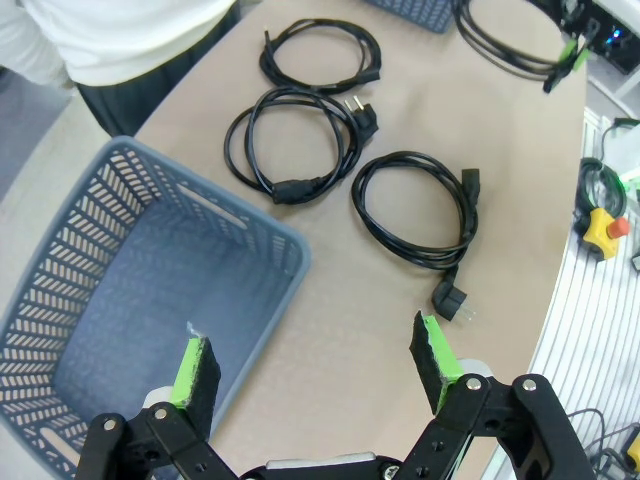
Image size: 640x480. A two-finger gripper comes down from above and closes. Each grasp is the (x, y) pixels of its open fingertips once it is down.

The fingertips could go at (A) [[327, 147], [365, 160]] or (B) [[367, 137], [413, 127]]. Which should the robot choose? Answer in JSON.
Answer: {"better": "A", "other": "finger_hits_object"}

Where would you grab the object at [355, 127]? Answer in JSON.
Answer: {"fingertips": [[328, 153], [369, 157]]}

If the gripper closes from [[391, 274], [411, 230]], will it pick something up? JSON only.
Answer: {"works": true}

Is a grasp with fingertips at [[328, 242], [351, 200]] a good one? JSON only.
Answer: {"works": false, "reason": "finger_hits_object"}

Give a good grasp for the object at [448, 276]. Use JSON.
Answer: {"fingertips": [[403, 276], [418, 237]]}

